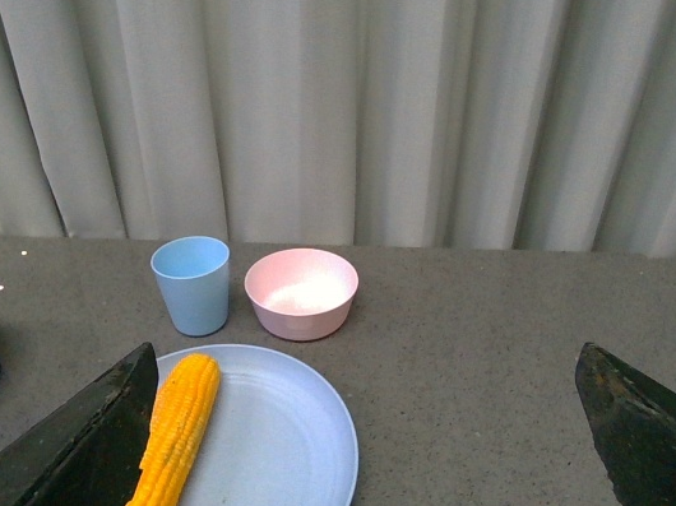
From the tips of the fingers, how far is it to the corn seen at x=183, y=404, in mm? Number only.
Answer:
328
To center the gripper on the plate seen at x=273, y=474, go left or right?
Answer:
left
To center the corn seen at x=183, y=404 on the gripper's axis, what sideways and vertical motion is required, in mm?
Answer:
left: 111, down: 235
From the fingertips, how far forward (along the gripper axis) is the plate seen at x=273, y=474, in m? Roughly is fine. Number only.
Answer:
0.17
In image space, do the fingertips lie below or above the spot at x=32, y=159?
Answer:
below
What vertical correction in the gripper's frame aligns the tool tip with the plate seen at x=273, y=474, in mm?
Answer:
down: 275
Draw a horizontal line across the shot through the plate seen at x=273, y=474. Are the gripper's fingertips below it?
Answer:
no
